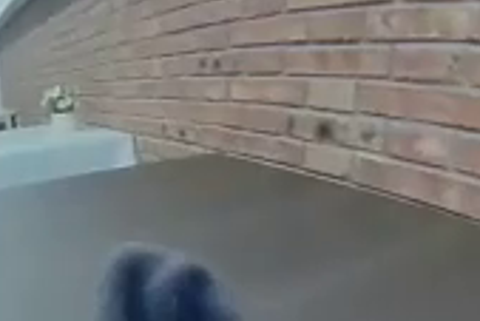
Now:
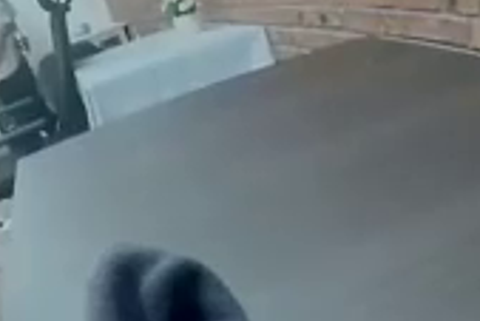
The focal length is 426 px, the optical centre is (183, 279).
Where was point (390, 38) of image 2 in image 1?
[236, 155]
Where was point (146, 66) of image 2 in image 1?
[15, 153]
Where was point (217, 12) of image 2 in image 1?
[92, 115]
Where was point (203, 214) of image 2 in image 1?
[4, 294]
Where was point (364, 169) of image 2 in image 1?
hidden
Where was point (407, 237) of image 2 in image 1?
out of view
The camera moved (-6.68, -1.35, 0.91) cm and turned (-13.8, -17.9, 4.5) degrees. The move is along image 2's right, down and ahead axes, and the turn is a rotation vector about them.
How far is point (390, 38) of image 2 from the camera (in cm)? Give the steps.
Match in image 1: (236, 155)
Lens distortion: too large to triangulate
Estimated depth ≈ 78.1 cm
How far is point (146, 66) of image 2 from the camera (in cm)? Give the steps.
Match in image 1: (15, 153)
Lens distortion: too large to triangulate
Estimated depth ≈ 122.9 cm
